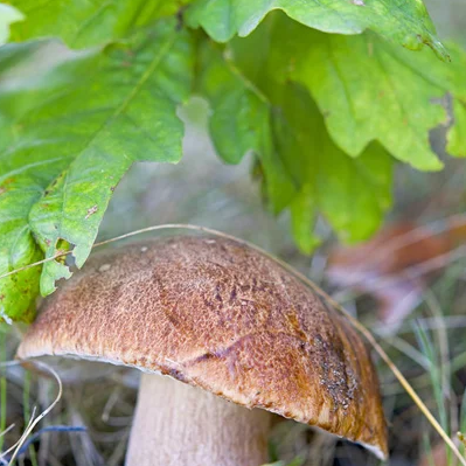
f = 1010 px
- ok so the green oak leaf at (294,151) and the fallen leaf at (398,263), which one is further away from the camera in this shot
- The fallen leaf
